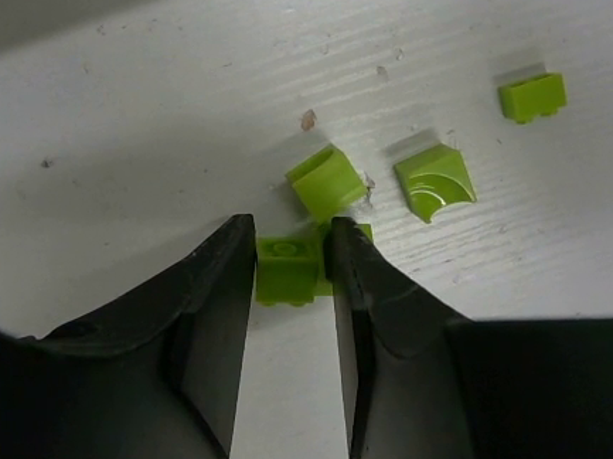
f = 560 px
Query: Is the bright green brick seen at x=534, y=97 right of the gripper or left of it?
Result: right
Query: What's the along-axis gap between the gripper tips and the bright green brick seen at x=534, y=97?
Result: 3.2 cm
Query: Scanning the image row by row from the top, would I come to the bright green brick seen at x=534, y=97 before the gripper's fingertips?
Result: yes
